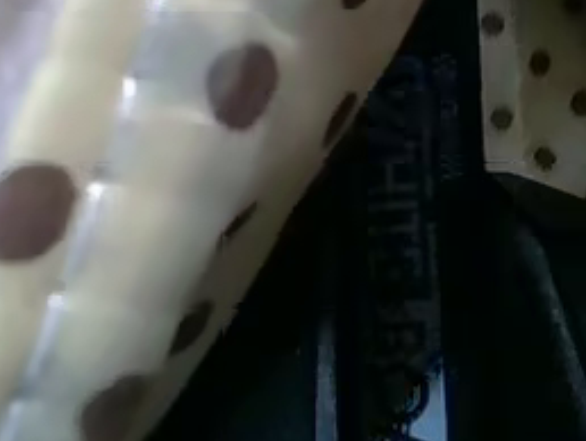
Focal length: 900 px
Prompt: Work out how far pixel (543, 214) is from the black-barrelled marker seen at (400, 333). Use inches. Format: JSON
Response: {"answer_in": 0.7}

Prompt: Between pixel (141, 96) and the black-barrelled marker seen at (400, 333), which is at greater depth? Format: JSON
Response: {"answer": "black-barrelled marker seen at (400, 333)"}

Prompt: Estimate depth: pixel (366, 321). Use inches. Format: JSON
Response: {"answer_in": 3.3}

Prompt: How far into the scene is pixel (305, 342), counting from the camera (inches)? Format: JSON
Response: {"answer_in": 2.7}

